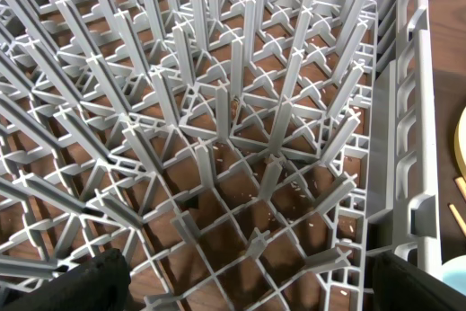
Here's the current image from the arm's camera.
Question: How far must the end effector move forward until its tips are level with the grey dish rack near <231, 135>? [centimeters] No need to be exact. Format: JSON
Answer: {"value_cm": 21}

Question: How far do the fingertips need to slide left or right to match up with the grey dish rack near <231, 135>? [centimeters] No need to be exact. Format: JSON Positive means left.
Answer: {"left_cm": 2}

